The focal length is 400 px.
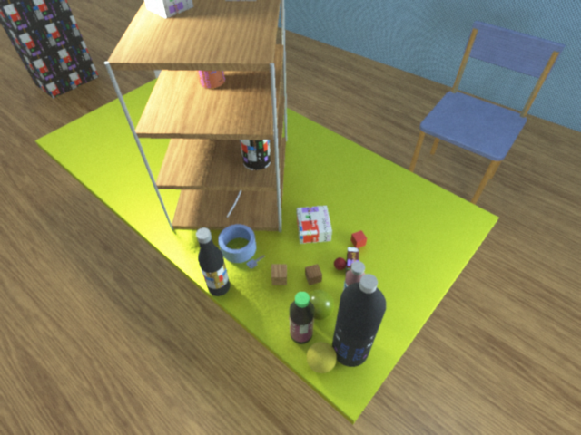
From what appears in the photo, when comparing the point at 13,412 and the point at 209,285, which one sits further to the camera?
the point at 13,412

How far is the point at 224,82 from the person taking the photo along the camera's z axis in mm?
1026

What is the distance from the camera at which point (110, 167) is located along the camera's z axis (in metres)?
1.34

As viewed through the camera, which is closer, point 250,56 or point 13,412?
point 250,56

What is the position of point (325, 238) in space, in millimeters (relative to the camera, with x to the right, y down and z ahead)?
(99, 60, 1128)

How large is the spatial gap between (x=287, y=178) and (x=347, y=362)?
626mm

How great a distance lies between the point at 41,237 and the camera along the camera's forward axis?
7.246ft

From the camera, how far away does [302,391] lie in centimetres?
168.1

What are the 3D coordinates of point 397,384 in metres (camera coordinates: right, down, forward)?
(0.453, 0.712, 1.693)

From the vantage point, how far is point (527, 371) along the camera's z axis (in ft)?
5.66

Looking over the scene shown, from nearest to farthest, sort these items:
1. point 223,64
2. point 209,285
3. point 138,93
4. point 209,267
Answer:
point 223,64
point 209,267
point 209,285
point 138,93

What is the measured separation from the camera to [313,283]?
104.8 centimetres

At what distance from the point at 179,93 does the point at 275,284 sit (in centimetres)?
54.3

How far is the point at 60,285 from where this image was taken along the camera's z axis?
2.01 metres

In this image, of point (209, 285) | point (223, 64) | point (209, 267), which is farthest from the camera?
point (209, 285)

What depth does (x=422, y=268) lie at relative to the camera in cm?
107.8

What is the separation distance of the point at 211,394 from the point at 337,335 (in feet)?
3.48

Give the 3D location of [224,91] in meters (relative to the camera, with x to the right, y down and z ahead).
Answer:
(-0.165, -0.318, 1.000)

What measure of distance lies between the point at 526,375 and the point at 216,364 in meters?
1.34

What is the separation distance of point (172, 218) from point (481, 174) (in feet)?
6.69

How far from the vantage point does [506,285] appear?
1.99 m

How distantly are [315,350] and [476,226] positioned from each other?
2.068 ft

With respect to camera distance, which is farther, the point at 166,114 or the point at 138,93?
the point at 138,93
